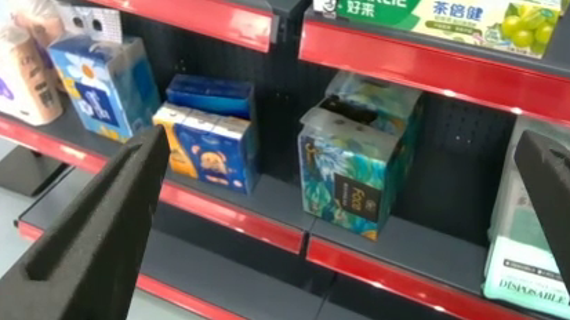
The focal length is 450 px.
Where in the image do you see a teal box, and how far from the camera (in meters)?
(354,164), 0.580 meters

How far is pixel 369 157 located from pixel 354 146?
2.4cm

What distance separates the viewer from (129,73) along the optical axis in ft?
2.384

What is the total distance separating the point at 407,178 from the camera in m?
0.755

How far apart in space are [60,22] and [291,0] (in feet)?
1.568

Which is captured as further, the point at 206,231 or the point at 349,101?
the point at 206,231

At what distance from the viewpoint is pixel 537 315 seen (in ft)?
1.913

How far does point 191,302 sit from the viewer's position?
929 mm

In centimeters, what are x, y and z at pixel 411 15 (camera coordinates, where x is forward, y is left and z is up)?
(39.4, -11.1, 12.6)

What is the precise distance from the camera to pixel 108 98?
2.395 ft

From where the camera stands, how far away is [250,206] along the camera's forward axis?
2.341 feet

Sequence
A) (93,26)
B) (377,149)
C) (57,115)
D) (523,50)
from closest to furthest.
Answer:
(523,50), (377,149), (93,26), (57,115)

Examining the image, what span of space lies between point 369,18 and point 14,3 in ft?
2.064

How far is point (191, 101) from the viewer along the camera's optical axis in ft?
2.291

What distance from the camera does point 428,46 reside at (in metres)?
0.395

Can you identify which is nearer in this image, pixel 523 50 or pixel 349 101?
pixel 523 50

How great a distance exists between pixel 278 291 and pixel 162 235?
291 millimetres

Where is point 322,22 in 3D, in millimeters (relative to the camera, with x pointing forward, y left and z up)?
(424, -35, 128)
